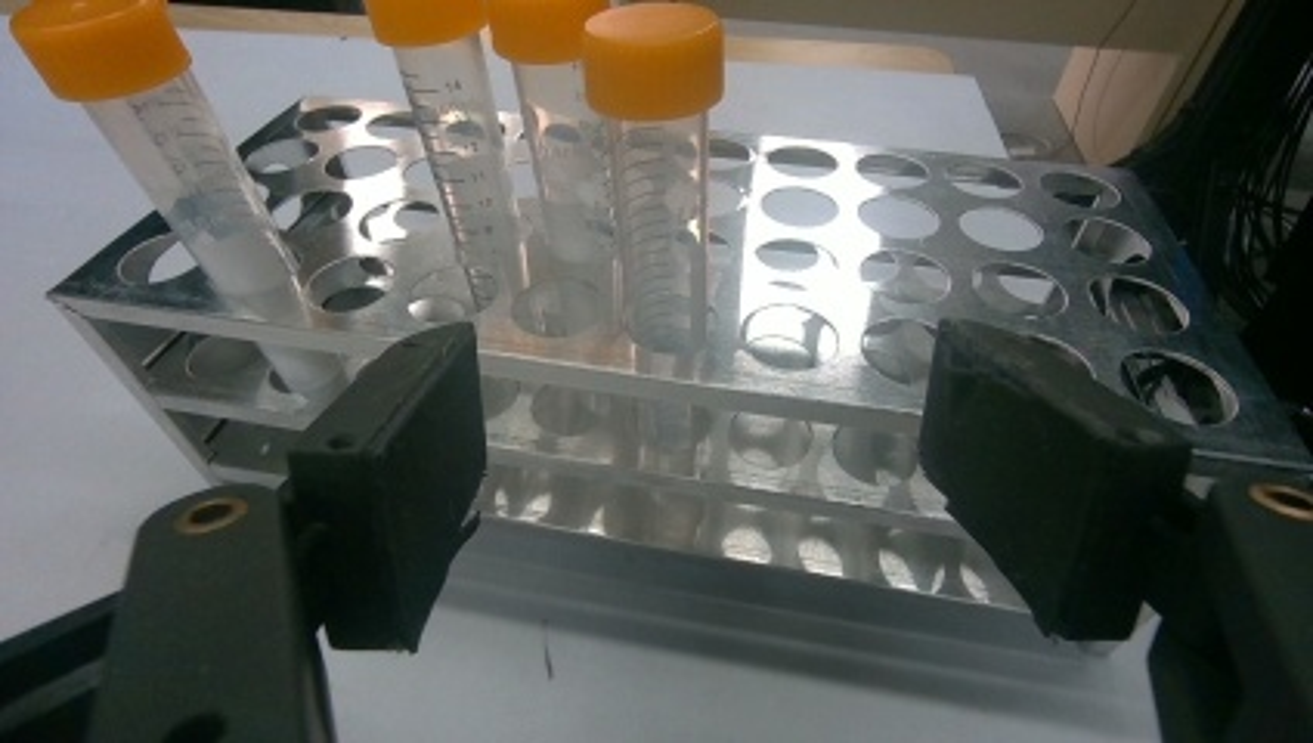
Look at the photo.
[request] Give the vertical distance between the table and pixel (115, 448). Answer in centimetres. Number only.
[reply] 0.0
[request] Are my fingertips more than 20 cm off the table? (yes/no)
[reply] no
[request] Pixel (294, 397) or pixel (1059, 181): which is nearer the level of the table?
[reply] pixel (294, 397)
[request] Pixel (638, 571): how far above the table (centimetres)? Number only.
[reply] 0.0
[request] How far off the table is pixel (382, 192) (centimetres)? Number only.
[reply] 7.3
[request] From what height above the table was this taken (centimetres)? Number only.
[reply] 16.2
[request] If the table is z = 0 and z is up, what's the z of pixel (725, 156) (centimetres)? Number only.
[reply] 6.9
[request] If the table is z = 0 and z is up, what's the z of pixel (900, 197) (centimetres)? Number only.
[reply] 7.1
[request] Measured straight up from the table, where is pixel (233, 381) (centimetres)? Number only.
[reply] 4.2
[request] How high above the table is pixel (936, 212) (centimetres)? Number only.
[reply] 7.2
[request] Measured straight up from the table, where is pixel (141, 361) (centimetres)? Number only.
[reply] 4.9
